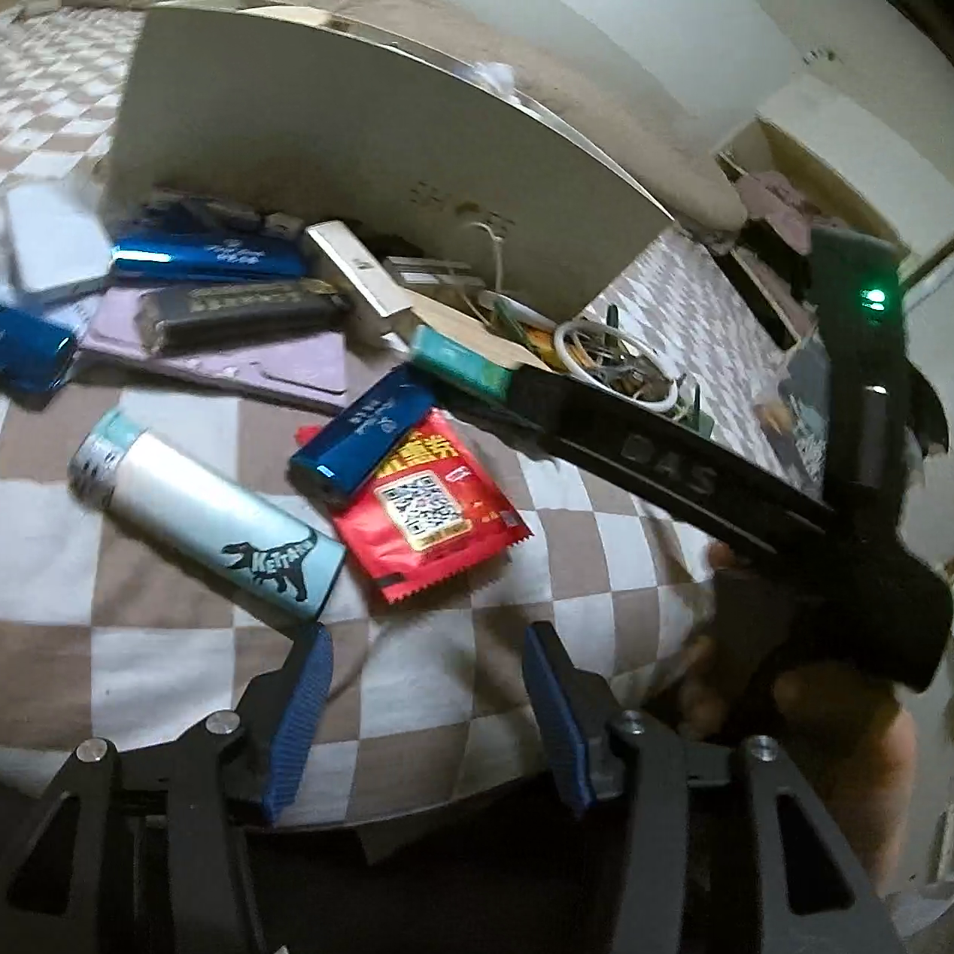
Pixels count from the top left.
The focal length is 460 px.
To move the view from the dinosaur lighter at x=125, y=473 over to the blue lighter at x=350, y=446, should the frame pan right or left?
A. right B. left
A
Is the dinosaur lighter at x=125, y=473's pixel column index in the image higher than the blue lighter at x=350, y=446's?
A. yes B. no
B
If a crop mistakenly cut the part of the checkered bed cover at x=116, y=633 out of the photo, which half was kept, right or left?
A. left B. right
B
